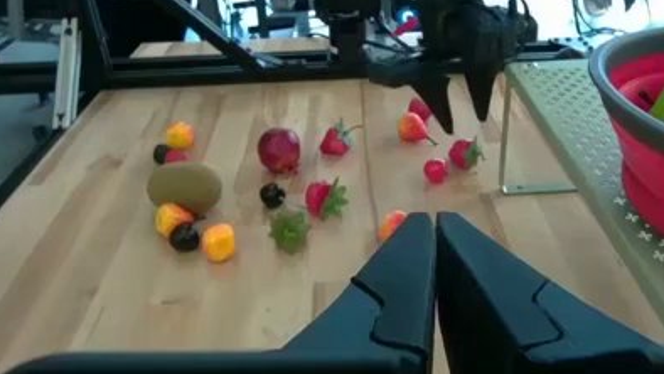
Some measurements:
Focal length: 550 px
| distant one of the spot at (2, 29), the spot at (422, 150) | The spot at (2, 29). |
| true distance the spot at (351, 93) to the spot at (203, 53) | 11 inches. |
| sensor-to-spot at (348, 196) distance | 22 inches. |
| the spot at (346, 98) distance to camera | 29 inches. |
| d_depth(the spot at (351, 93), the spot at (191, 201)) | 9 inches. |
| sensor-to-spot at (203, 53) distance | 35 inches. |
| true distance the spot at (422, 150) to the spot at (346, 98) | 7 inches. |
